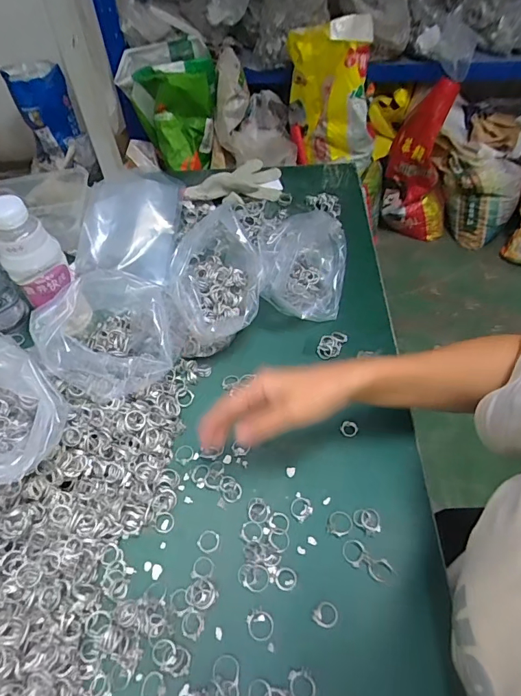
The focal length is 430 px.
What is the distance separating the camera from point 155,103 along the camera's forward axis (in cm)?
156.0

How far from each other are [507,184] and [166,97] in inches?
51.65

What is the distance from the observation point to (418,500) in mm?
449

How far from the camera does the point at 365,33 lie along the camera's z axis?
1.423m

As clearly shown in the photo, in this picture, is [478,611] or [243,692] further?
[243,692]

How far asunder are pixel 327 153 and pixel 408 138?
0.957ft

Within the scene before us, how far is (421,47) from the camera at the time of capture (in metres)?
1.570

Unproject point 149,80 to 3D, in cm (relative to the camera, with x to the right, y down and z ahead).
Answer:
(-38.6, -92.5, 150.2)

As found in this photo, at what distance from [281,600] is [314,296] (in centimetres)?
37.1

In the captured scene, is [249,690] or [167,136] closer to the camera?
[249,690]

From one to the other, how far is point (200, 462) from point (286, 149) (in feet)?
4.695

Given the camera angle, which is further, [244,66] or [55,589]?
[244,66]

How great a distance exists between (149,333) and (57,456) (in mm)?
197

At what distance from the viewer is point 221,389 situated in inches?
21.38

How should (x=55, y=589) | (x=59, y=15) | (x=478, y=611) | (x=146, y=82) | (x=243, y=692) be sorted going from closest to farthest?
1. (x=478, y=611)
2. (x=243, y=692)
3. (x=55, y=589)
4. (x=59, y=15)
5. (x=146, y=82)

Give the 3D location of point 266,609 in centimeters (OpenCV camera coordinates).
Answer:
(0.5, 23.8, 39.4)

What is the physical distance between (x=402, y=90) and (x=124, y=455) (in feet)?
5.792

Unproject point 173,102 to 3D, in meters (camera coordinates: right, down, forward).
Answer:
(-0.309, -0.866, 1.533)

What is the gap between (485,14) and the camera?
148.1 centimetres

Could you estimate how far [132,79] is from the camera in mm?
1518

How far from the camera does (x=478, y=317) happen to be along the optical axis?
57.23 inches

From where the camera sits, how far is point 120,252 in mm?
684

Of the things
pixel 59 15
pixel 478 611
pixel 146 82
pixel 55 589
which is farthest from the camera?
pixel 146 82
